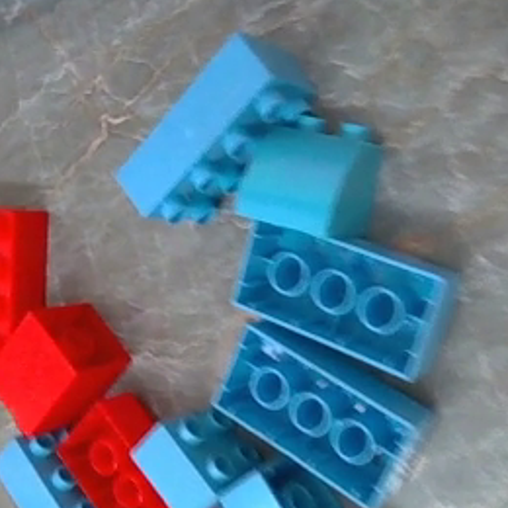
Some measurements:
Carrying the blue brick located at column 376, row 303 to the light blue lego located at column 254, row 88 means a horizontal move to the left in the frame.
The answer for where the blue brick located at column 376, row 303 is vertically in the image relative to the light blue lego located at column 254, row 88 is down.
